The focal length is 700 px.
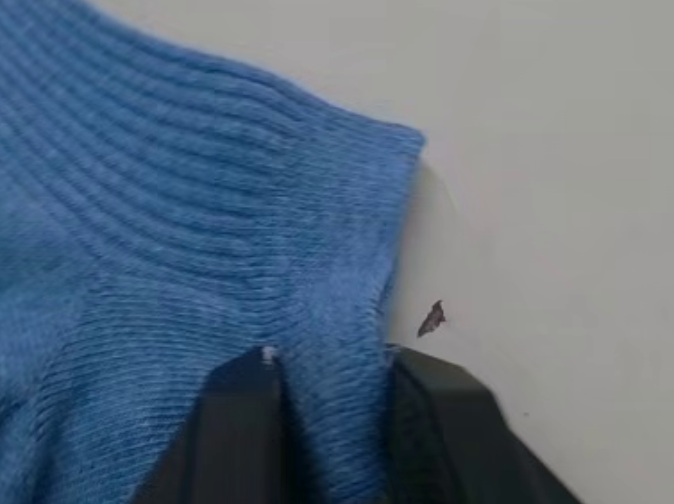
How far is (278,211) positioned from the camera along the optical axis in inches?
4.20

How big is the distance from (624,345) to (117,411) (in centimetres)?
7.7

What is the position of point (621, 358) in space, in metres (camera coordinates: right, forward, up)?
(0.043, 0.110, -0.016)

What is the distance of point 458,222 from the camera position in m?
0.12

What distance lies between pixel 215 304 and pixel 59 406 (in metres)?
0.03

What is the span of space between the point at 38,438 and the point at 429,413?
51mm

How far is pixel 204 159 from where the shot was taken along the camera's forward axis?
108 millimetres

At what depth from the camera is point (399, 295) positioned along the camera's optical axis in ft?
0.36

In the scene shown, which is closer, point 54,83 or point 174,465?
point 174,465

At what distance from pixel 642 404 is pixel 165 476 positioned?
2.94 inches

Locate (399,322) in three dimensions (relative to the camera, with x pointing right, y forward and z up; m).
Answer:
(0.009, 0.109, -0.011)

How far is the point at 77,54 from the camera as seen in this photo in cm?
11.7

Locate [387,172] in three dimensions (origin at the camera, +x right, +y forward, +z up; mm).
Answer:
(7, 109, 12)

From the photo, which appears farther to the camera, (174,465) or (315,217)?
(315,217)

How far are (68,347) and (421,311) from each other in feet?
0.17

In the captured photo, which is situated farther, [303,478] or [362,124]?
[362,124]

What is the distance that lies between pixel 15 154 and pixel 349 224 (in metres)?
0.05

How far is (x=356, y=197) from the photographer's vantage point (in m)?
0.11

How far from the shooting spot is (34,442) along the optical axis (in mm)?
86

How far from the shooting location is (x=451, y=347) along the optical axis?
0.11 m

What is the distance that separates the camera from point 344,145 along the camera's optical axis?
0.362ft
